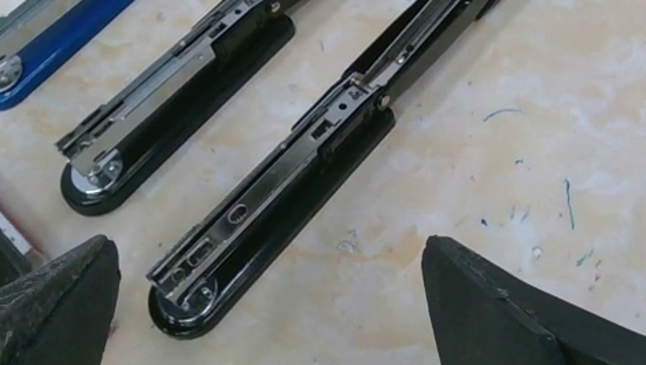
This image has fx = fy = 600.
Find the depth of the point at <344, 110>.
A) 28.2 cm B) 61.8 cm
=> A
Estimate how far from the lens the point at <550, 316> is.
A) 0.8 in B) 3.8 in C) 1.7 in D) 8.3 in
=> B
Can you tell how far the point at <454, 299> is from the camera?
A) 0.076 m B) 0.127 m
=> B
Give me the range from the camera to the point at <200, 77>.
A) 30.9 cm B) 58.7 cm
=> A
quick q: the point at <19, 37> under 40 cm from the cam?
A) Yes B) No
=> A
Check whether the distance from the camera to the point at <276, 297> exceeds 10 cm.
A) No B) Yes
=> B
